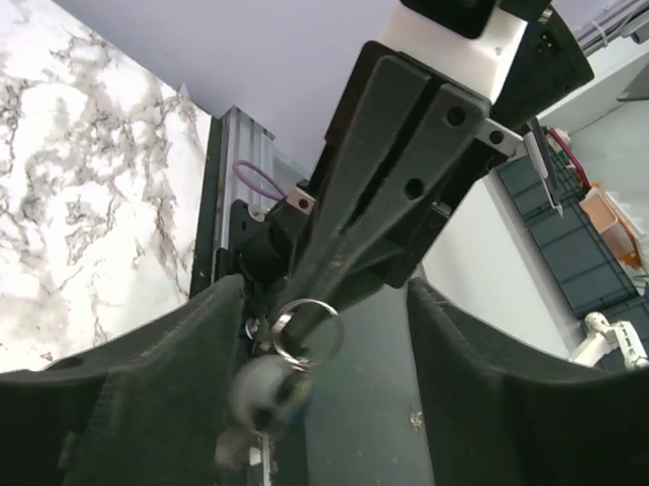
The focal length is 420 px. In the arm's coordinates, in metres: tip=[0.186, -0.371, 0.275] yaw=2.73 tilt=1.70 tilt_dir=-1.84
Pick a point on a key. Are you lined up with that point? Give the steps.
Key: pixel (266, 393)
Where the gripper would land if lowered vertically: (299, 303)
Error right in the picture ≈ 0.009 m (as if seen from straight overhead; perspective puts the point's pixel left of the landing spot)
Error up in the picture ≈ -0.023 m
Picture right, in the arm's axes = (cos(yaw), sin(yaw)) = (cos(2.73), sin(2.73)) = (-0.916, 0.400)
Picture up, in the arm's axes = (-sin(yaw), cos(yaw)) = (-0.400, -0.916)
Move = error right · picture right + error up · picture up = 0.009 · (-0.916, 0.400) + (-0.023) · (-0.400, -0.916) = (0.001, 0.025) m
Goal = tip + move = (0.186, -0.371) + (0.001, 0.025) = (0.187, -0.346) m
Distance to move = √(0.001² + 0.025²) = 0.025 m
Lined up (within 0.02 m)? 0.025 ≥ 0.02, so no
